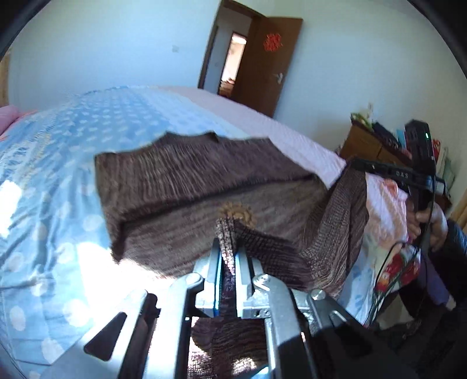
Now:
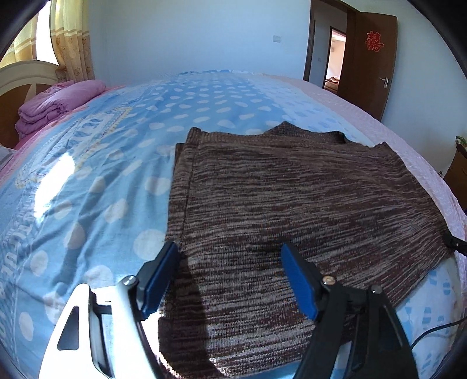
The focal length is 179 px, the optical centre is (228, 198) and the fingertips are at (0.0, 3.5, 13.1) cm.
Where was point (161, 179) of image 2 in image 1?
[89, 185]
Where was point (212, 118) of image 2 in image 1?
[114, 137]
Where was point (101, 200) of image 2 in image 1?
[51, 206]
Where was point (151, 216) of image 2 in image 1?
[88, 207]
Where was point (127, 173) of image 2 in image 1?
[63, 186]
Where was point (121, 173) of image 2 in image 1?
[59, 187]
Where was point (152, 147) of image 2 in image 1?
[76, 165]
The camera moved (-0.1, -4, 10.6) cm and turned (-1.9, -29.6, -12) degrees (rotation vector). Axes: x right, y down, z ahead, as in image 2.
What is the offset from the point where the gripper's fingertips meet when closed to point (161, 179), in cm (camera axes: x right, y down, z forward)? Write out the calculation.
Same point in image 1: (89, 185)
Lens distortion: too large to triangulate
Depth by eye ≈ 18.9 cm
Right of the camera ≈ -7.4 cm
Down from the camera ≈ -2.1 cm
From the fingertips = (right, down, depth) − fingertips = (-7.4, -2.1, 18.9) − (0.0, 3.5, 13.1) = (-7.4, -5.6, 5.8) cm
If I closed now, would that point be between the fingertips? no
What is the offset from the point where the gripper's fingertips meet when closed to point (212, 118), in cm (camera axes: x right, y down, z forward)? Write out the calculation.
Same point in image 1: (114, 137)
Lens distortion: too large to triangulate
Depth by eye ≈ 30.9 cm
Right of the camera ≈ -3.0 cm
Down from the camera ≈ -15.0 cm
From the fingertips = (right, down, depth) − fingertips = (-3.0, -15.0, 30.9) − (0.0, 3.5, 13.1) = (-3.0, -18.5, 17.8) cm
If I closed now, would that point be between the fingertips? no
